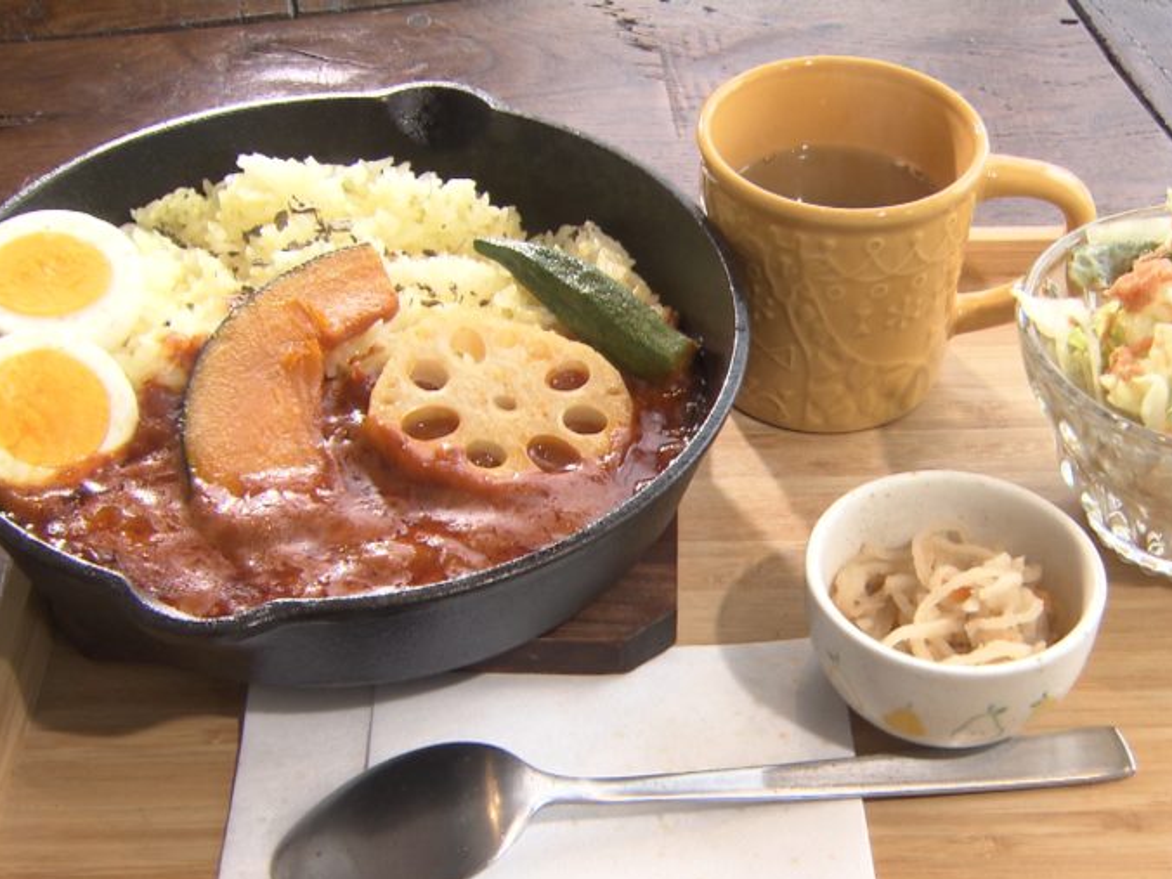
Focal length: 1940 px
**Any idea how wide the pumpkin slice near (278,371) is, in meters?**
0.031 m

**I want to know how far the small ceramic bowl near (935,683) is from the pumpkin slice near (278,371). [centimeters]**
18.3 cm

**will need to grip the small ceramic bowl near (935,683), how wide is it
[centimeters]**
6.5 cm

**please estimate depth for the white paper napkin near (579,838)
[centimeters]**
42.6 cm

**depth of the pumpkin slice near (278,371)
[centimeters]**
48.7 cm

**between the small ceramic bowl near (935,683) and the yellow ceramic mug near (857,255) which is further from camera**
the yellow ceramic mug

